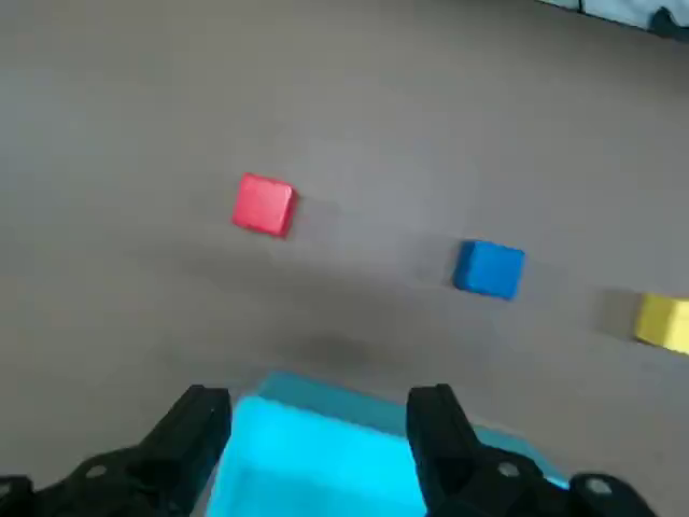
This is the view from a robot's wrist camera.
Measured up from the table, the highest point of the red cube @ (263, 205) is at 0.05 metres.
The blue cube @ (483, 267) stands 0.05 metres high.
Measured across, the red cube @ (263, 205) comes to 0.05 metres.
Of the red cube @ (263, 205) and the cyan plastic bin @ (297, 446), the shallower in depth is the red cube.
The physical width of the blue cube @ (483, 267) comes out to 0.06 metres.
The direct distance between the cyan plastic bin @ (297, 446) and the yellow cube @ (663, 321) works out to 0.40 metres.
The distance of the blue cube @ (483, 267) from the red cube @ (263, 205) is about 0.22 metres.
